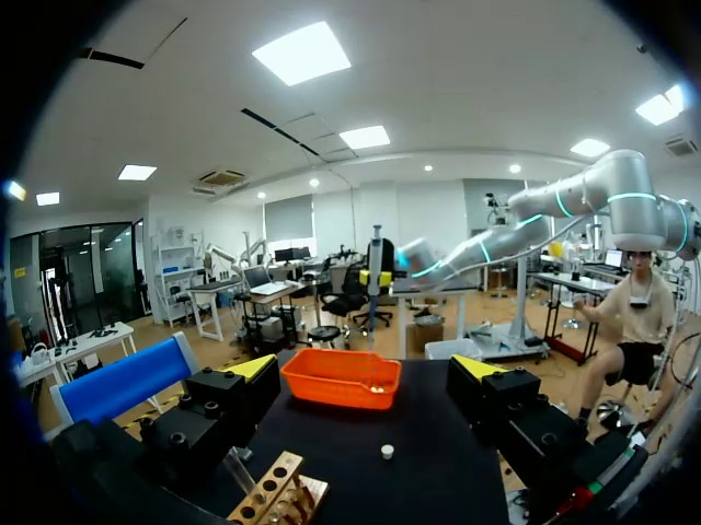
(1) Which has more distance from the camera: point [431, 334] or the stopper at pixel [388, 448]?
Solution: Point [431, 334] lies farther out.
